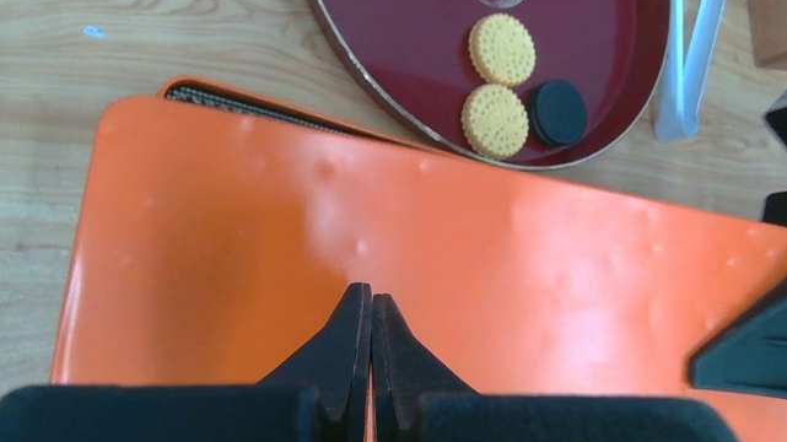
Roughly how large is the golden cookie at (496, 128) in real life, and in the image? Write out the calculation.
Actual size ≈ 4.8 cm
Endpoints: (485, 85), (504, 159)
Size in pixels = sqrt((504 - 485)^2 + (159 - 85)^2) = 76 px
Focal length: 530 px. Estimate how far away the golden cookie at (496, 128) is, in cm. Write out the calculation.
Distance from the camera = focal length * actual size / size in pixels = 530 * 4.8 / 76 = 33.5 cm
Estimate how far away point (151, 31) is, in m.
0.265
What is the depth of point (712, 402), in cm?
23.4
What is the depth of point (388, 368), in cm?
8.8
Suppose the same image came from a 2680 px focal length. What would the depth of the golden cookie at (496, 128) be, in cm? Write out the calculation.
Distance from the camera = focal length * actual size / size in pixels = 2680 * 4.8 / 76 = 169.3 cm
